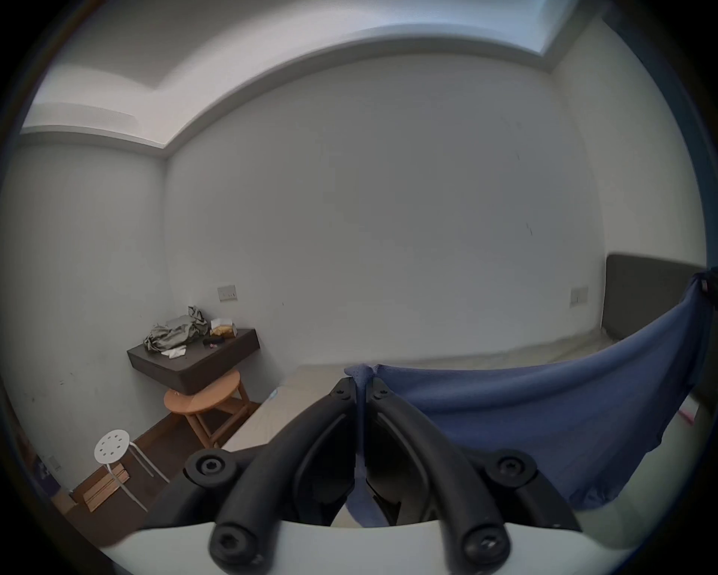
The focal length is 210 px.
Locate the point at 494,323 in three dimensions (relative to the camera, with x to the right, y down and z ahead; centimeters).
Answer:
(69.6, 18.2, 94.2)

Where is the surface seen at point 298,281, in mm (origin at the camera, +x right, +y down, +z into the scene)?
(-324, -38, 1108)

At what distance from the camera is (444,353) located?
102.0cm

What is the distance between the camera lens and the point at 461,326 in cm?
97.8

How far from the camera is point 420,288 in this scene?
98.8cm

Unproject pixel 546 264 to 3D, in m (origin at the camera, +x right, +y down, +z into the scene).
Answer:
(0.981, -0.126, 0.831)

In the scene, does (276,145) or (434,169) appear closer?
(434,169)

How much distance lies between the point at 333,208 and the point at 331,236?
140 millimetres

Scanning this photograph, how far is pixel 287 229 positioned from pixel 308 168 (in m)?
0.344

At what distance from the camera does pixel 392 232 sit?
96.7 cm

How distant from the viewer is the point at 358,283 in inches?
41.07

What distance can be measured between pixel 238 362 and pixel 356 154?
1.288 meters

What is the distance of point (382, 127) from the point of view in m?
0.876

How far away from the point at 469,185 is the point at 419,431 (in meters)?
1.085

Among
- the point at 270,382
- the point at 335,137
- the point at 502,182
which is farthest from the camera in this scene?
the point at 270,382

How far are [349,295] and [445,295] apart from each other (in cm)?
47.4

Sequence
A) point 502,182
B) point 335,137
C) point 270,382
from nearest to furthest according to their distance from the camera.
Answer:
point 502,182 → point 335,137 → point 270,382

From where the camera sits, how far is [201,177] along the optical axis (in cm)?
113.4

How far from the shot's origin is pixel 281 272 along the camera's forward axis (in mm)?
1120

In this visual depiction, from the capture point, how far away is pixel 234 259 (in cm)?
117.5

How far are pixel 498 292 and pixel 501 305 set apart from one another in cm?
7.0

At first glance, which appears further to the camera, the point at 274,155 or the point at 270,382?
the point at 270,382
